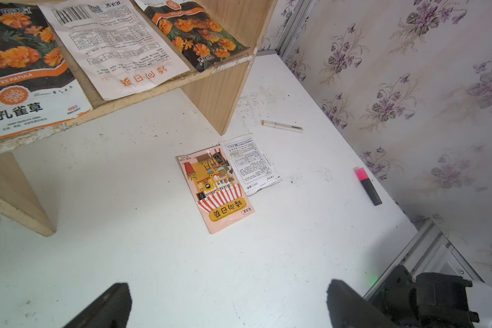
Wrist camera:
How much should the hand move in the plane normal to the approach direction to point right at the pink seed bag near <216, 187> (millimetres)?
Left 30 mm, then down 142 mm.

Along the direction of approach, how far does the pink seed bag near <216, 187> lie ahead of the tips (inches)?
13.2 in.

